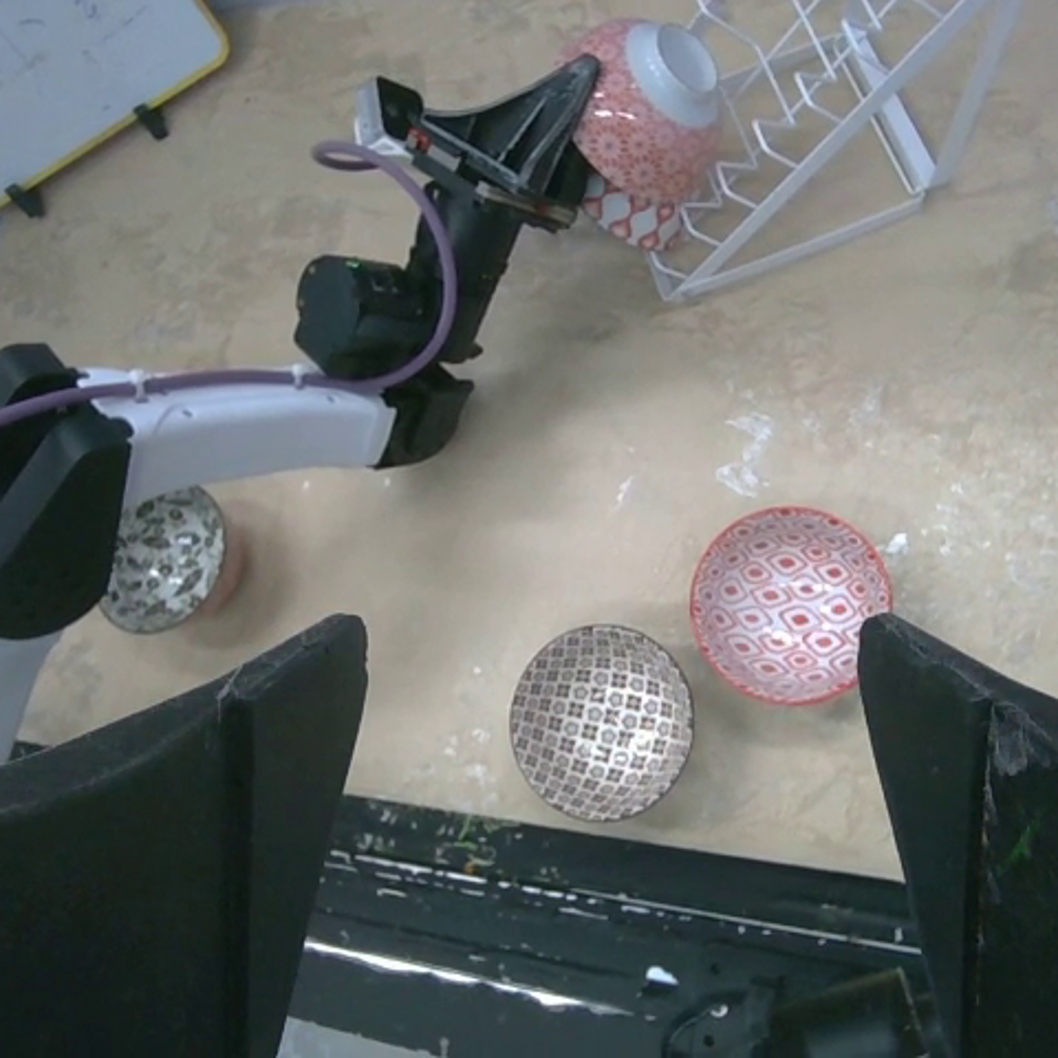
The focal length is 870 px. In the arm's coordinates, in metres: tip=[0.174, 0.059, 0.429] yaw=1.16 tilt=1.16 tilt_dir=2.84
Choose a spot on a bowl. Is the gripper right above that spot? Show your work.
Bowl: pixel (790, 583)
Going straight down, the gripper lands at: (785, 729)
Gap right in the image ≈ 0.009 m
Gap up in the image ≈ 0.089 m
Image right, in the arm's axes = (cos(yaw), sin(yaw)) = (cos(1.16), sin(1.16)) = (0.399, 0.917)
Image up, in the arm's axes = (-sin(yaw), cos(yaw)) = (-0.917, 0.399)
Move = gap right · image right + gap up · image up = 0.009 · (0.399, 0.917) + 0.089 · (-0.917, 0.399) = (-0.078, 0.044) m
Goal = tip + move = (0.174, 0.059) + (-0.078, 0.044) = (0.096, 0.103) m
Length of the move = √((-0.078)² + 0.044²) = 0.090 m
Lined up (within 0.02 m)? 0.090 ≥ 0.02, so no
